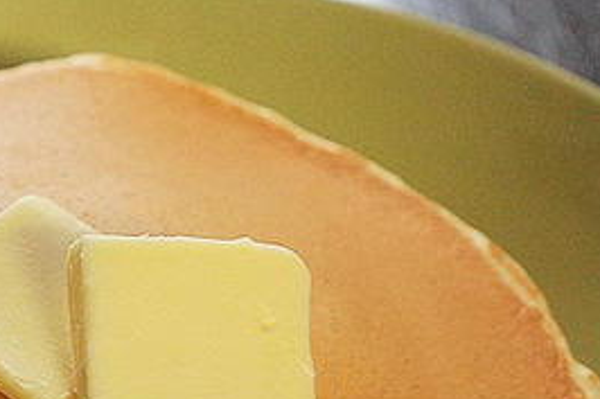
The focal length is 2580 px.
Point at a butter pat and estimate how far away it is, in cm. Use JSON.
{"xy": [192, 343], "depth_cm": 34.8}
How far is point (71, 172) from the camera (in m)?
0.406
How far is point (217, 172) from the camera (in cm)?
40.9
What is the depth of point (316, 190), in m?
0.406
